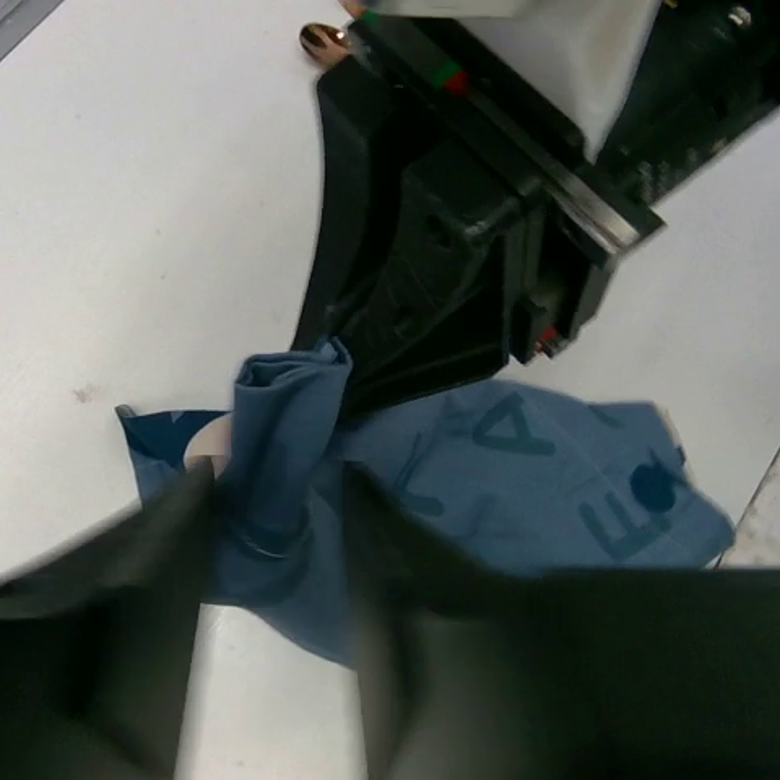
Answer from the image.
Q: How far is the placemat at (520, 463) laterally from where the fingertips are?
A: right: 152 millimeters
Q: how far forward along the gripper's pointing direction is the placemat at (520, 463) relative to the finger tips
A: ~156 millimeters
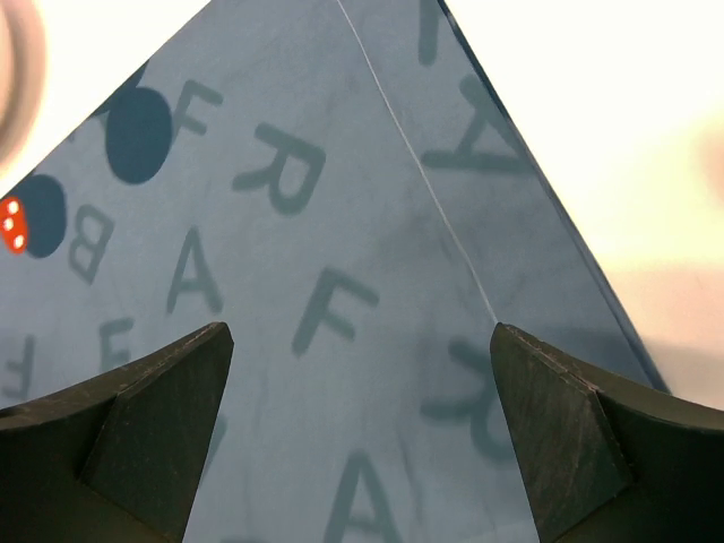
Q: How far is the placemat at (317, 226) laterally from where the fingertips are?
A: left: 24 millimeters
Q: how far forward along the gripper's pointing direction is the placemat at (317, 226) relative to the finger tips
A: ~107 millimeters
